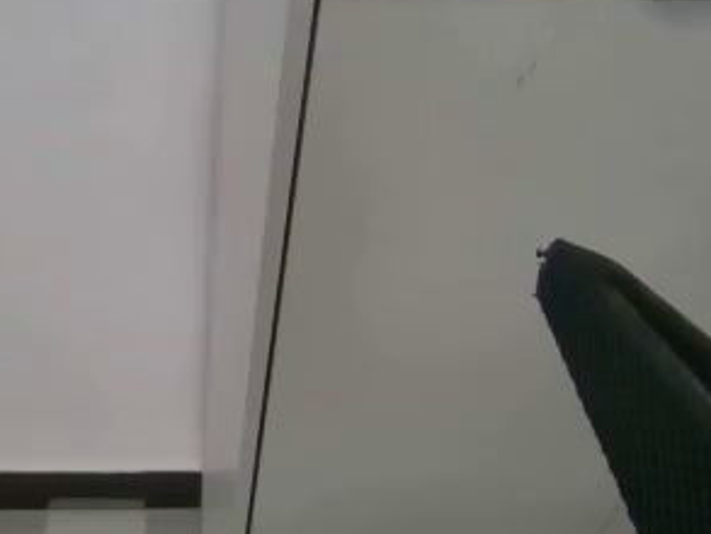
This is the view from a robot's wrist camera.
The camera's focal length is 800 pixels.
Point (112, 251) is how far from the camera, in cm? 59 cm.
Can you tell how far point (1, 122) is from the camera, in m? 0.50 m.
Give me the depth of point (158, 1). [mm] 481 mm.
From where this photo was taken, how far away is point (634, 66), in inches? 12 in.
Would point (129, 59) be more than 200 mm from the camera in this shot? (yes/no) Yes.
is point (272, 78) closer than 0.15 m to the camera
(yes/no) No.
